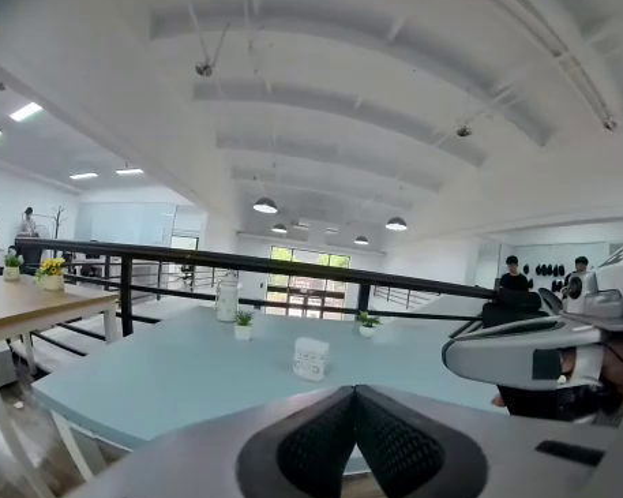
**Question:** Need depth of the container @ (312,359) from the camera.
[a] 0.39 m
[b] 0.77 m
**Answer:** [a] 0.39 m

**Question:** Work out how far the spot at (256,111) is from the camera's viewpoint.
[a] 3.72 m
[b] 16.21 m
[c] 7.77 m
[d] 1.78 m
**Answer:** [a] 3.72 m

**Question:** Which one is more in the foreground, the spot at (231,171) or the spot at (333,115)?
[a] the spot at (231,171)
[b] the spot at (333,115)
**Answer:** [b] the spot at (333,115)

